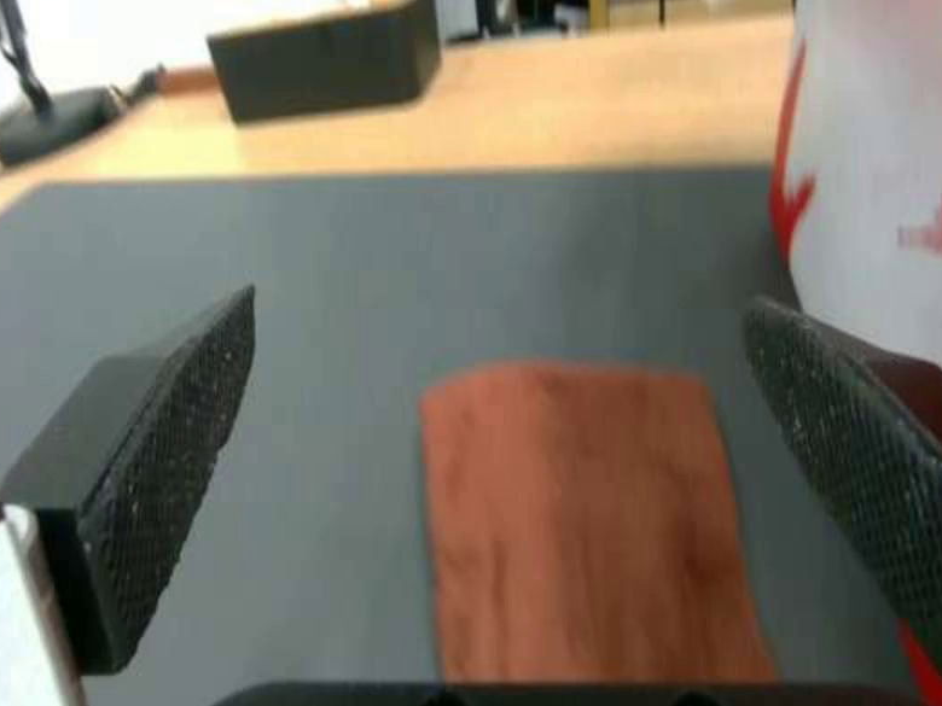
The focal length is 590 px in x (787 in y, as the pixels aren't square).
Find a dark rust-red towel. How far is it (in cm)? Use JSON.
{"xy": [588, 555], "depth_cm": 19.7}
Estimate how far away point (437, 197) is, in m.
0.464
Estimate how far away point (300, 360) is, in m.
0.355
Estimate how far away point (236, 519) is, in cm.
27.8
